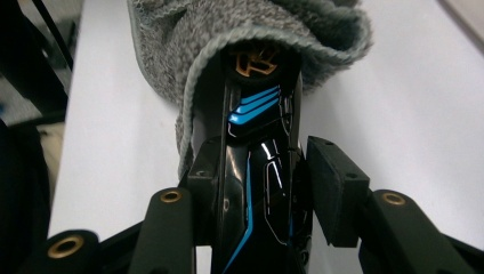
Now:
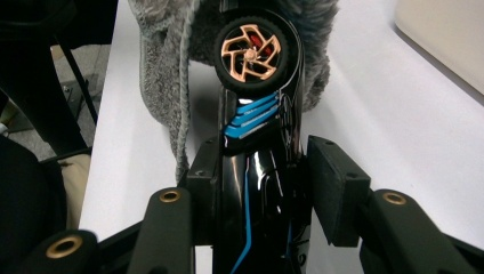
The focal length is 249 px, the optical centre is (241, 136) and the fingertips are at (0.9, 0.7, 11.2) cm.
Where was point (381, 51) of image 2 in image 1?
[416, 24]
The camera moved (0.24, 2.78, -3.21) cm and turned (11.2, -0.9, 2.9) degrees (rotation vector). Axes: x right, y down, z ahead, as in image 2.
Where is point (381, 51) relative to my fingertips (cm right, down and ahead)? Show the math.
In image 1: (416, 24)
Lens distortion: small
With the camera's turn undone = (416, 24) rotated by (-11.2, 0.9, -2.9) degrees = (405, 69)
Disparity in x = 405 − 381 = 24 px
Pixels from centre = 405 − 241 = 164 px
Depth = (focal length × move right − pixels from centre × move ahead) / disparity = (249 × 0.24 − 164 × (-3.21)) / 24 = (59.76 − (-526.44)) / 24 = 586.2 / 24 = 24.4 cm
Right of the camera ≈ 13.9 cm
Down from the camera ≈ -8.4 cm
From the fingertips = (right, down, depth) − fingertips = (13.9, -8.4, 24.4) − (0.9, 0.7, 11.2) = (13.0, -9.1, 13.2) cm
Is that point where the fingertips would close? no
